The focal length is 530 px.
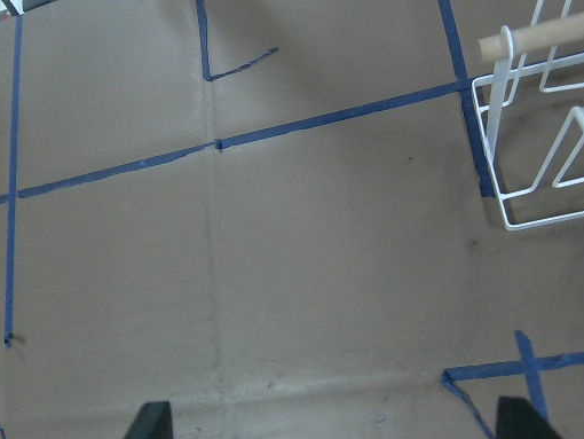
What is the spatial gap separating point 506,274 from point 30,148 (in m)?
0.515

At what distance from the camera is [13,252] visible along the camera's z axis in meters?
0.574

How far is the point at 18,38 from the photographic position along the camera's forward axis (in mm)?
649

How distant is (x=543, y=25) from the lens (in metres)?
0.277

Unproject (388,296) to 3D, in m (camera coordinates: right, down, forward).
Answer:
(0.081, 0.064, 0.444)

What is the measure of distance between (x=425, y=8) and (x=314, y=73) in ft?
0.389

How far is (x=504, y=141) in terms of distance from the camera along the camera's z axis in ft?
1.458

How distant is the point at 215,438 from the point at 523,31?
0.388 m

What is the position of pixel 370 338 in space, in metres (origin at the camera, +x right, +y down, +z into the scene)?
(0.065, 0.099, 0.440)

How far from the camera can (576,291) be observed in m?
0.403

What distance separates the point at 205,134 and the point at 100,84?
0.153 metres

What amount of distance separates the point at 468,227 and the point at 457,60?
0.153 meters

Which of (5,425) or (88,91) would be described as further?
(88,91)

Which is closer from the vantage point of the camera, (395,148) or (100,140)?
(395,148)

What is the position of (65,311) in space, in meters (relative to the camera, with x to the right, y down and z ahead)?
(-0.228, 0.092, 0.537)

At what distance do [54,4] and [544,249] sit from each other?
60.6 cm

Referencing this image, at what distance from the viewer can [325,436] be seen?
0.433 metres

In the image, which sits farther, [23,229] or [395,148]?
[23,229]

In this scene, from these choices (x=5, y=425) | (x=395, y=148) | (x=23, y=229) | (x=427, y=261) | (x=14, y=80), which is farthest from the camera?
(x=14, y=80)

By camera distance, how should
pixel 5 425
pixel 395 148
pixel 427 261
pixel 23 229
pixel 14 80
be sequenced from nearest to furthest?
pixel 427 261 < pixel 395 148 < pixel 5 425 < pixel 23 229 < pixel 14 80

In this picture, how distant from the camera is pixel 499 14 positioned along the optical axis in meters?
0.474

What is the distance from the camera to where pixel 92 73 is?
0.600m

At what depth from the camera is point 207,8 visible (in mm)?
571
